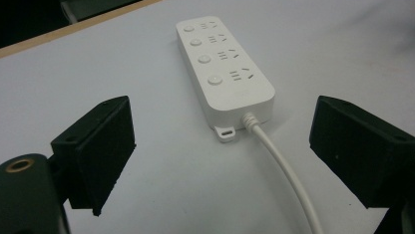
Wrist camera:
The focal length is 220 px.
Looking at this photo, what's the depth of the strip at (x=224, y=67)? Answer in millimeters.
Approximately 242 millimeters.
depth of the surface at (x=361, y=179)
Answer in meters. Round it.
That's 0.07 meters.
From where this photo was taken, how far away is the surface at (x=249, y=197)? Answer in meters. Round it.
It's 0.17 meters away.
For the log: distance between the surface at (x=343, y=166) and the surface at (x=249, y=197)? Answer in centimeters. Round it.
10 centimeters or so.
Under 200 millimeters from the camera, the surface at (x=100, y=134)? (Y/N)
Y
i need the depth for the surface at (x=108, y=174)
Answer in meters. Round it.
Looks like 0.08 meters.
